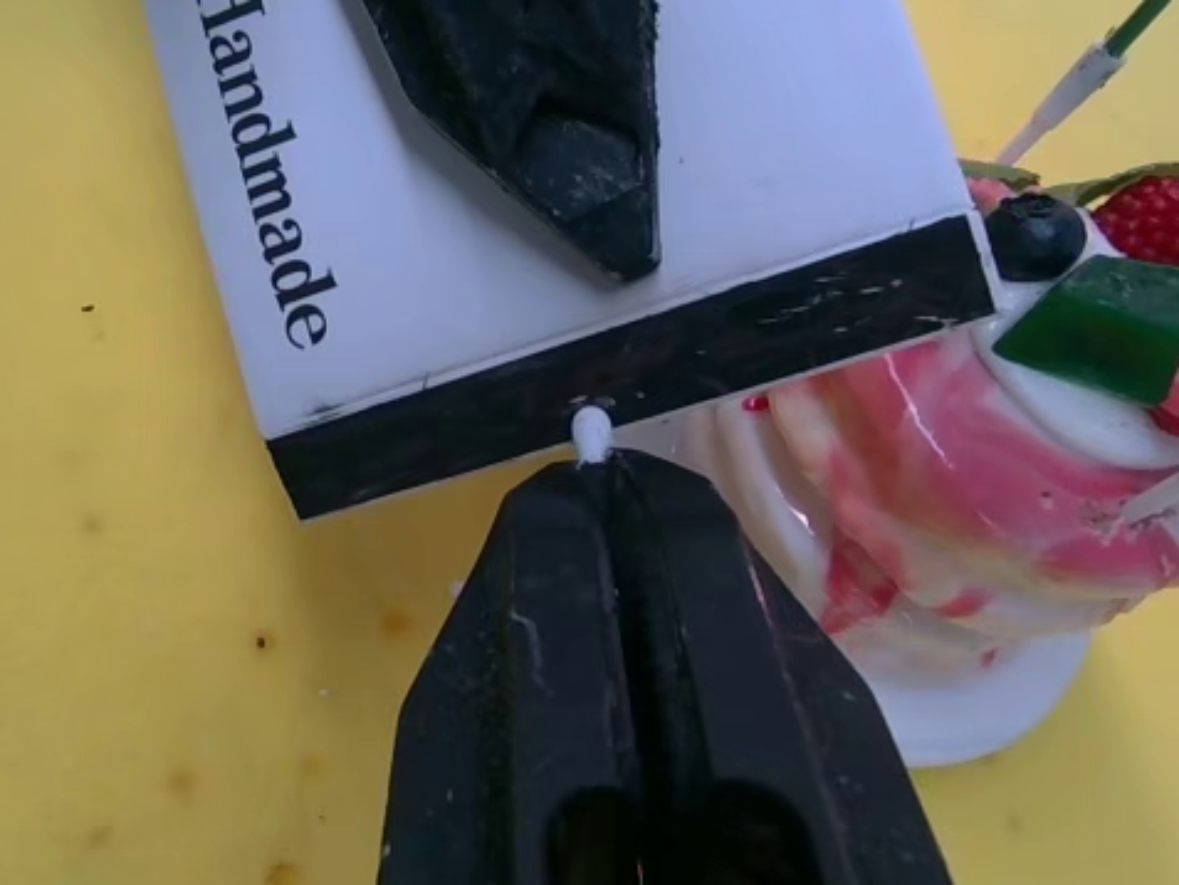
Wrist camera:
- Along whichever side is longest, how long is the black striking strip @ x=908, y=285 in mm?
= 77
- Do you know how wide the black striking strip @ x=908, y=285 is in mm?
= 10
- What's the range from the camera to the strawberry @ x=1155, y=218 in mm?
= 147
